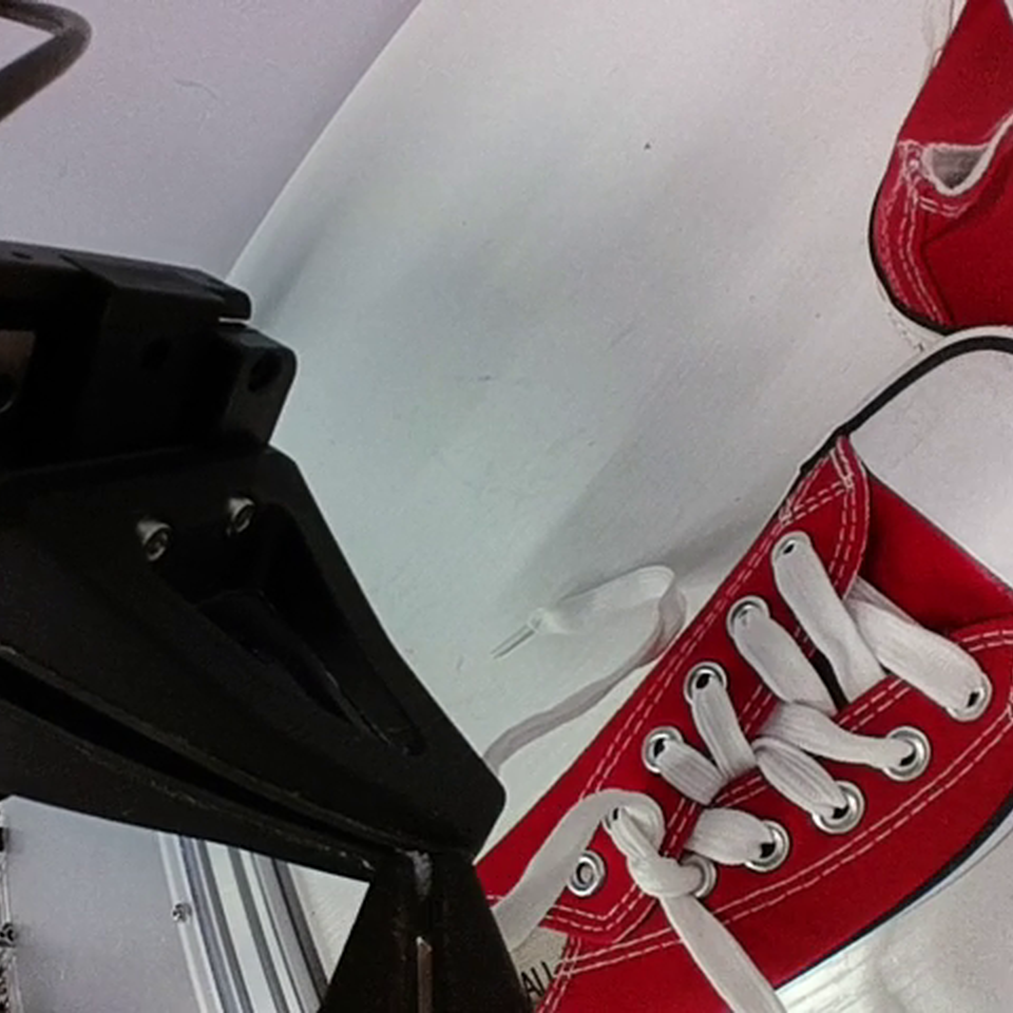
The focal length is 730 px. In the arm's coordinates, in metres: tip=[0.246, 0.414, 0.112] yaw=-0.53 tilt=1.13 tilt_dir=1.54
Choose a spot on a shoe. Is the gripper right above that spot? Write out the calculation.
Shoe: at (862, 712)
Spot straight below the gripper: (632, 854)
Error right in the image ≈ 0.046 m
Error up in the image ≈ 0.021 m
Image right, in the arm's axes = (cos(yaw), sin(yaw)) = (cos(-0.53), sin(-0.53)) = (0.863, -0.506)
Image up, in the arm's axes = (-sin(yaw), cos(yaw)) = (0.506, 0.863)
Move = error right * image right + error up * image up = 0.046 * (0.863, -0.506) + 0.021 * (0.506, 0.863) = (0.050, -0.005) m
Goal = tip + move = (0.246, 0.414) + (0.050, -0.005) = (0.296, 0.409) m
Length of the move = sqrt(0.050^2 + (-0.005)^2) = 0.050 m
Lined up (within 0.02 m)? 0.050 >= 0.02, so no
